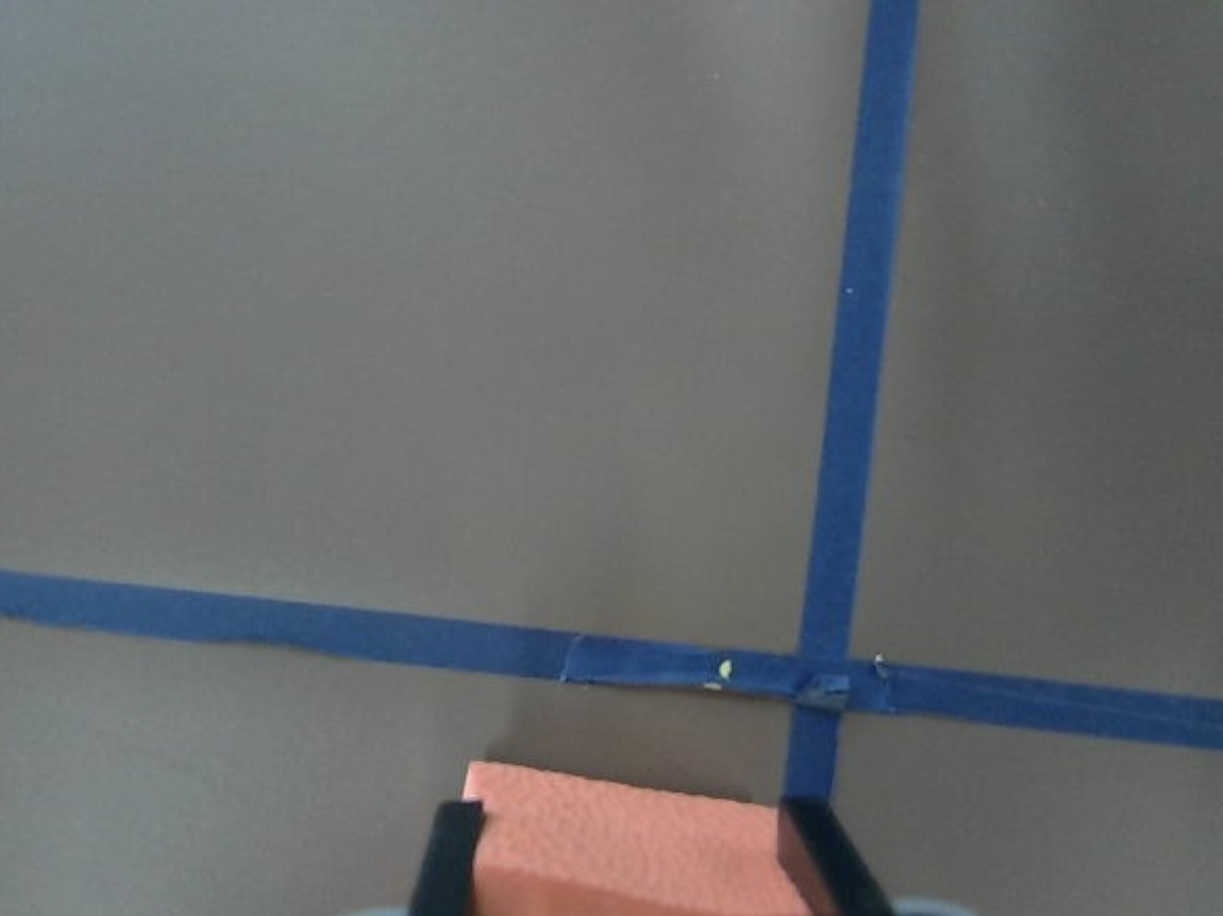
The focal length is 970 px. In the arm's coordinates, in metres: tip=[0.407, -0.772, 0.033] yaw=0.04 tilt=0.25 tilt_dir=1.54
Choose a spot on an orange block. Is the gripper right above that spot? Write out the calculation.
Orange block: at (636, 866)
Where the gripper would land: (630, 854)
Error right in the image ≈ 0.000 m
Error up in the image ≈ 0.000 m
Image right, in the arm's axes = (cos(yaw), sin(yaw)) = (cos(0.04), sin(0.04)) = (0.999, 0.040)
Image up, in the arm's axes = (-sin(yaw), cos(yaw)) = (-0.040, 0.999)
Move = error right * image right + error up * image up = 0.000 * (0.999, 0.040) + 0.000 * (-0.040, 0.999) = (0.000, 0.000) m
New position = tip + move = (0.407, -0.772) + (0.000, 0.000) = (0.407, -0.772) m
Length of the move = sqrt(0.000^2 + 0.000^2) = 0.000 m
Lined up (within 0.02 m)? 0.000 < 0.02, so yes
